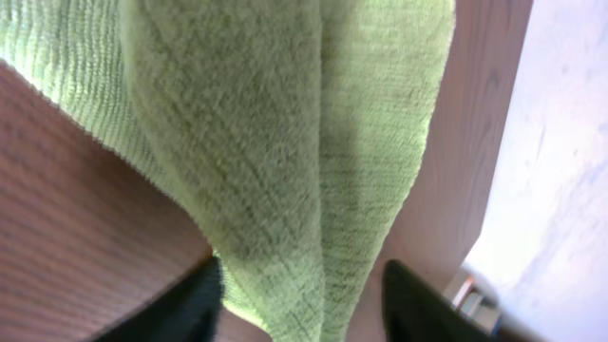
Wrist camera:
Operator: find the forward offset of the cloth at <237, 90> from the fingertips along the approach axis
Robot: ~17 mm.
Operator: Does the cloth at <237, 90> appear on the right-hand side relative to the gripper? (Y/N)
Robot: N.
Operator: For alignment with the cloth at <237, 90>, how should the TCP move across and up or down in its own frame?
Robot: Left by 18 mm / up by 55 mm.
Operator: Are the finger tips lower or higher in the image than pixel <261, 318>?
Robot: Higher.
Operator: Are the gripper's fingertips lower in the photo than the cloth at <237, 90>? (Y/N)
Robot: Y.
